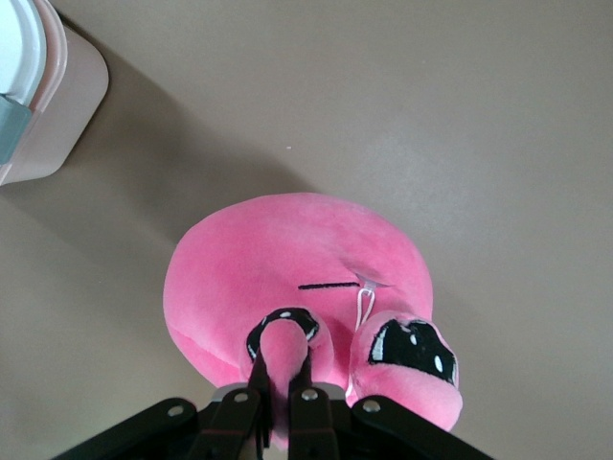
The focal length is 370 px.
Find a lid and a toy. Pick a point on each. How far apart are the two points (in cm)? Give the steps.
Lid: pixel (22, 33), depth ≈ 33.6 cm
Toy: pixel (292, 275), depth ≈ 19.8 cm
Gap across the image ≈ 32.5 cm
Depth gap = 33.6 - 19.8 = 13.8 cm
Total distance = √(gap across the image² + depth gap²) = √(32.5² + 13.8²) = 35.3 cm
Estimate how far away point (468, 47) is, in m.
0.461
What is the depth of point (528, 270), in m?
0.515
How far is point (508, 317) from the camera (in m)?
0.530
